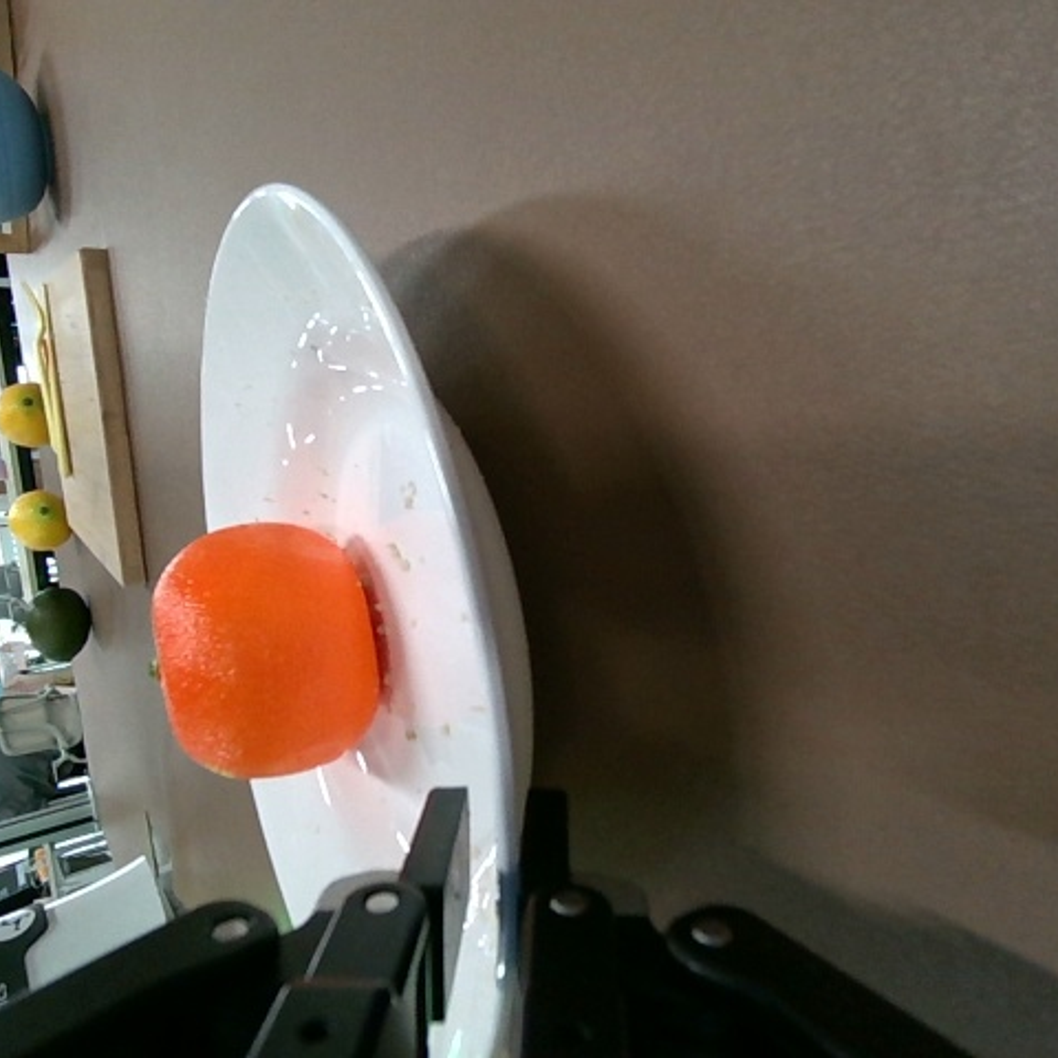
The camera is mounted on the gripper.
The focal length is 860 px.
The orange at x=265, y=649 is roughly 59 millimetres across.
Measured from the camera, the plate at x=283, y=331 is 231 millimetres away.
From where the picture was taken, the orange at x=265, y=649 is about 210 millimetres away.
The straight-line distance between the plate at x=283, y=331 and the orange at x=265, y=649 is 86 millimetres.
